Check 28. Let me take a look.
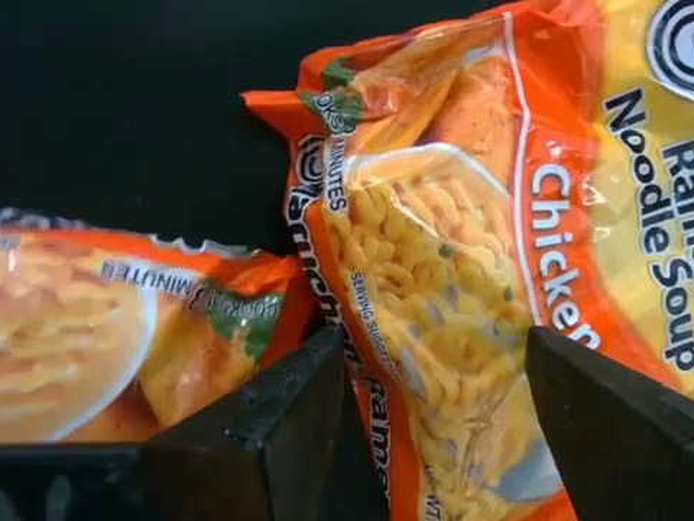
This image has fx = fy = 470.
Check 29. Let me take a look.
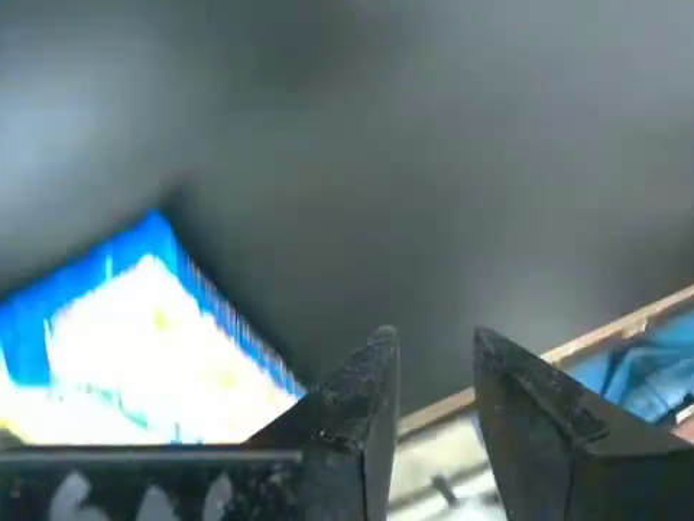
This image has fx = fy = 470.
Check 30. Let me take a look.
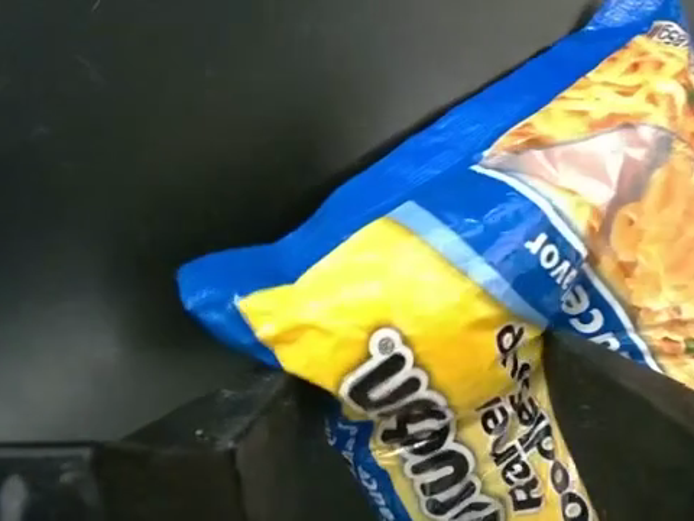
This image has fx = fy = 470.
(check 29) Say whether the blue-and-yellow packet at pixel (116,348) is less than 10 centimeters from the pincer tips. Nope.
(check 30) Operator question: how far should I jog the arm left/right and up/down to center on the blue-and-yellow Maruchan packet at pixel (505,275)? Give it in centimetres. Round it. Right: 1 centimeter, up: 3 centimeters.
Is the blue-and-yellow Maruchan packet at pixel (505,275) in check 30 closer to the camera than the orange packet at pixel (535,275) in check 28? Yep.
